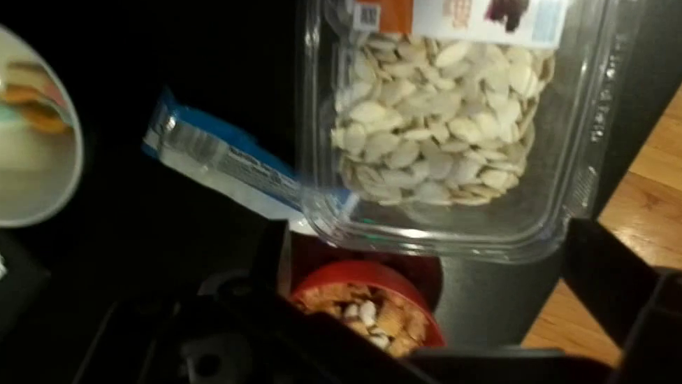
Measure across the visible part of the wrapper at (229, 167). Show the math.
Real span ≈ 4.2 cm
Edge pixels: (217, 191), (248, 135)
Apparent span = √((248 − 217)² + (191 − 135)²) = 64 px
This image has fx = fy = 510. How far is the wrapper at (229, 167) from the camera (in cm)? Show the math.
Depth = focal length × real span / apparent span = 510 × 4.2 / 64 = 33.5 cm
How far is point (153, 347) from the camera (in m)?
0.095
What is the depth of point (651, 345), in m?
0.088
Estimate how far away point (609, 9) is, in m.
0.239
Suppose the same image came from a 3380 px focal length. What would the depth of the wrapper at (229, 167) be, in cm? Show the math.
Depth = focal length × real span / apparent span = 3380 × 4.2 / 64 = 221.8 cm
